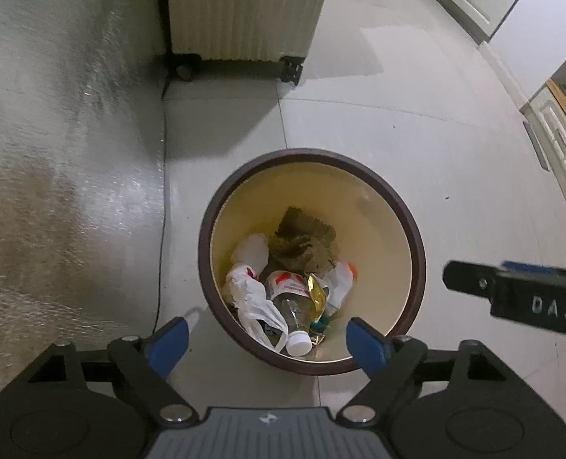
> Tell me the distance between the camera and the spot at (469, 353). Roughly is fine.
Roughly 0.08 metres from the viewpoint.
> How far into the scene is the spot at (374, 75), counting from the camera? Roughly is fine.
It's roughly 0.88 metres from the lens.
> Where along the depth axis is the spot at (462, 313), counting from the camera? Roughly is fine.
Around 0.62 metres.
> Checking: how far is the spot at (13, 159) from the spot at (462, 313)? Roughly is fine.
~0.79 metres
